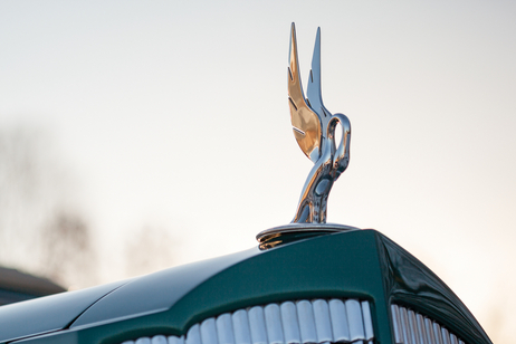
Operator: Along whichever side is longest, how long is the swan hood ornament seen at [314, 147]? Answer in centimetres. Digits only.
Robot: 17.5
